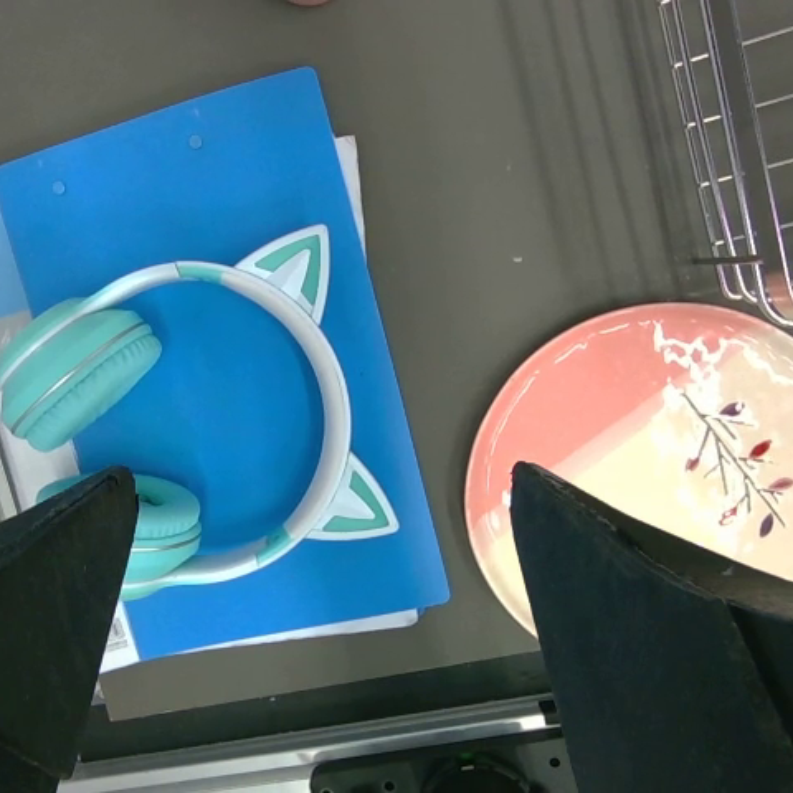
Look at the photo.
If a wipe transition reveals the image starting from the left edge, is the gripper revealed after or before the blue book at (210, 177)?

after

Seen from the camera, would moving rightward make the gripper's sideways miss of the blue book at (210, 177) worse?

yes

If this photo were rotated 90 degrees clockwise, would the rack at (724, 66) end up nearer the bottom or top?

bottom

